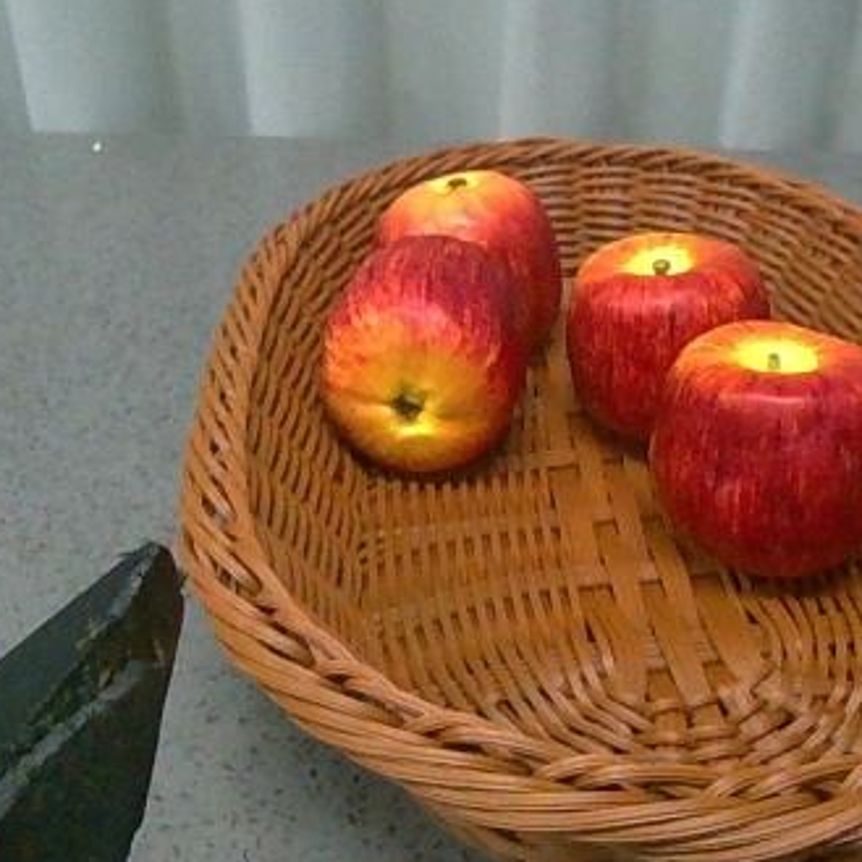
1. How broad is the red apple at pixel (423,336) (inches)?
It measures about 2.5 in.
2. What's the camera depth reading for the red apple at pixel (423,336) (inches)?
That's 12.3 in.
